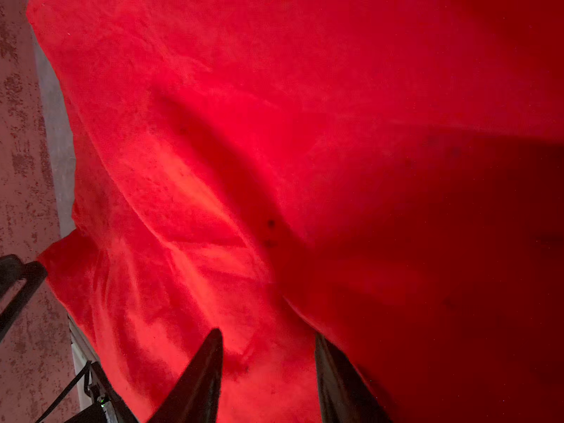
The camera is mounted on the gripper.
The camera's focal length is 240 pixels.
Pixel x=258, y=102 is at a depth of 0.089m.
distance from pixel x=185, y=290 to pixel x=201, y=146 is roughly 0.085m
The 3D distance between pixel x=462, y=197 and pixel x=169, y=368 comes to 0.170m.
Pixel x=169, y=368 lies at roughly 0.144m from the camera.
Pixel x=201, y=146 is at a depth of 0.101m.
From the look of it, pixel x=462, y=197 is 0.070m from the camera.
